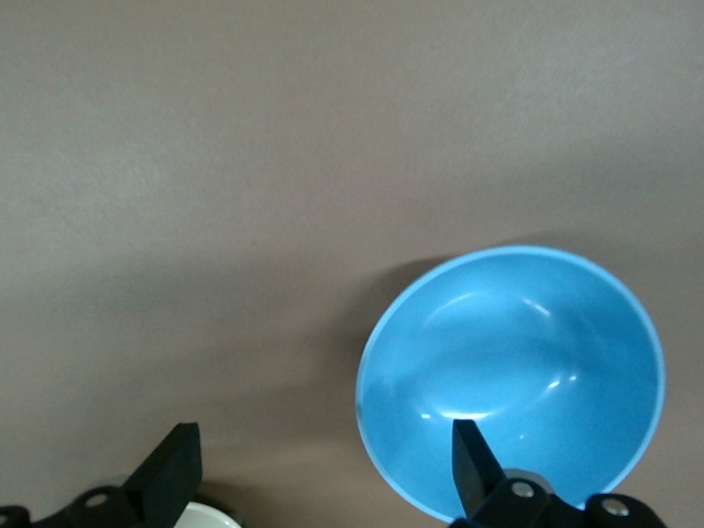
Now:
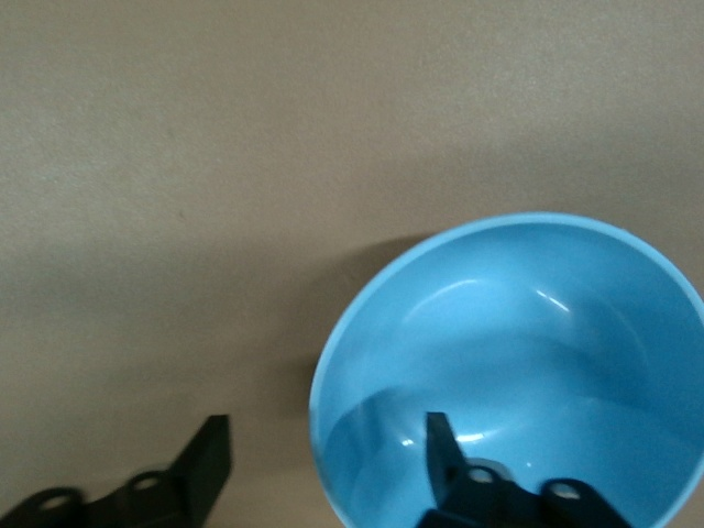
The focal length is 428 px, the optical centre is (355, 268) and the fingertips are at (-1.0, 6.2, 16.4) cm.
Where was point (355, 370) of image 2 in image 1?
[388, 362]
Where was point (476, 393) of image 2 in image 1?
[479, 381]
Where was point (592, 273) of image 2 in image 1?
[567, 289]
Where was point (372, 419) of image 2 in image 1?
[399, 397]
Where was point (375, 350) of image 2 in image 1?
[402, 347]
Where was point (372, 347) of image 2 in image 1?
[400, 344]
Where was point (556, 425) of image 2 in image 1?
[540, 405]
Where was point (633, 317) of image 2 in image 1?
[598, 320]
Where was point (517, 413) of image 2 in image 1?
[511, 396]
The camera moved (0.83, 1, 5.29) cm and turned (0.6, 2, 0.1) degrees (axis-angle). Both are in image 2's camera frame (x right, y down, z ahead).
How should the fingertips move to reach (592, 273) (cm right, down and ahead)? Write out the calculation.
Same point in image 1: (567, 289)
Lens distortion: small
Without the rotation = (567, 289) rotated by (-0.6, -2, -0.1) degrees = (549, 293)
Shift in x = 549 - 592 = -43 px
Pixels from centre = 549 - 355 = 194 px
Depth = (focal length × move right - pixels from centre × move ahead) / shift = (428 × 0.83 - 194 × 5.29) / (-43) = (355.24 - 1026.26) / (-43) = -671.02 / (-43) = 15.6 cm
Right of the camera = (x - centre x) × depth / focal length = (592 - 355) × 15.6 / 428 = 8.6 cm
Down from the camera = (y - centre y) × depth / focal length = (273 - 268) × 15.6 / 428 = 0.2 cm
From the fingertips = (right, down, depth) - fingertips = (8.6, 0.2, 15.6) - (-1.0, 6.2, 16.4) = (9.6, -6.0, -0.8) cm
Between the fingers? no
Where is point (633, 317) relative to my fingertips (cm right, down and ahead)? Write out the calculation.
Same point in image 1: (598, 320)
Lens distortion: small
Without the rotation = (598, 320) rotated by (-0.6, -2, -0.1) degrees = (579, 323)
Shift in x = 579 - 633 = -54 px
Pixels from centre = 579 - 355 = 224 px
Depth = (focal length × move right - pixels from centre × move ahead) / shift = (428 × 0.83 - 224 × 5.29) / (-54) = (355.24 - 1184.96) / (-54) = -829.72 / (-54) = 15.4 cm
Right of the camera = (x - centre x) × depth / focal length = (633 - 355) × 15.4 / 428 = 10.0 cm
Down from the camera = (y - centre y) × depth / focal length = (317 - 268) × 15.4 / 428 = 1.8 cm
From the fingertips = (right, down, depth) - fingertips = (10.0, 1.8, 15.4) - (-1.0, 6.2, 16.4) = (11.0, -4.4, -1.0) cm
Between the fingers? no
